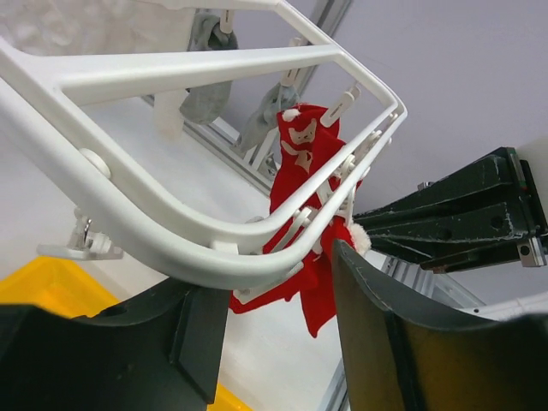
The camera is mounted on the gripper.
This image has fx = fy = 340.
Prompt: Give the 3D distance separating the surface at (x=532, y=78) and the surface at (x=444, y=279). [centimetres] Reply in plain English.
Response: The distance separating the surface at (x=532, y=78) and the surface at (x=444, y=279) is roughly 46.0 cm.

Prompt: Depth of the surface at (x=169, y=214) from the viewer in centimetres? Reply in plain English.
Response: The image puts the surface at (x=169, y=214) at a depth of 9.0 cm.

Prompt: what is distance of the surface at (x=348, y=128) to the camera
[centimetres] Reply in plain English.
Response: The distance from the camera to the surface at (x=348, y=128) is 72.7 cm.

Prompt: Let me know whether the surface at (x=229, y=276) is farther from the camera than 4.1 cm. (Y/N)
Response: Y

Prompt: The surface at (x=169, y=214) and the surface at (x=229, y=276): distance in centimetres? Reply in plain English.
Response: Measured in 3D, the distance from the surface at (x=169, y=214) to the surface at (x=229, y=276) is 2.3 cm.

